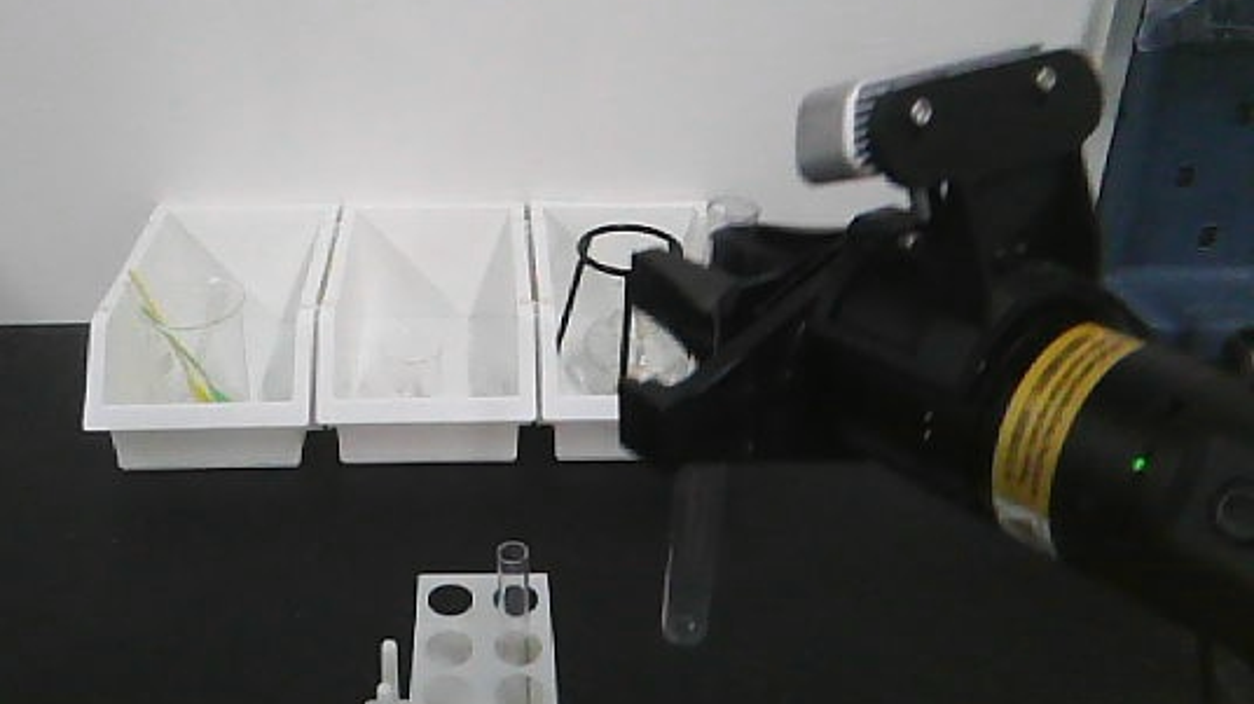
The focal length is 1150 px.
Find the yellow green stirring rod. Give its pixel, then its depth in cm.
(207, 389), 90.0 cm
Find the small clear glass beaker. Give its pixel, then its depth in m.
(410, 377), 0.923 m
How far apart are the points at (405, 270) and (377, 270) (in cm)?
2.4
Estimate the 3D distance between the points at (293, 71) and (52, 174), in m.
0.230
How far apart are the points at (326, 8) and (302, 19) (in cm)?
2.2
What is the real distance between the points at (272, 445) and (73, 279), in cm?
30.5
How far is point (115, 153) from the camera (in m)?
0.964
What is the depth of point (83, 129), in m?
0.953
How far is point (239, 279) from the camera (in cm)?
99.3
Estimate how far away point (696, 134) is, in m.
0.966
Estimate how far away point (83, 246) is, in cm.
99.7
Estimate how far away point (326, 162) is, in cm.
96.9
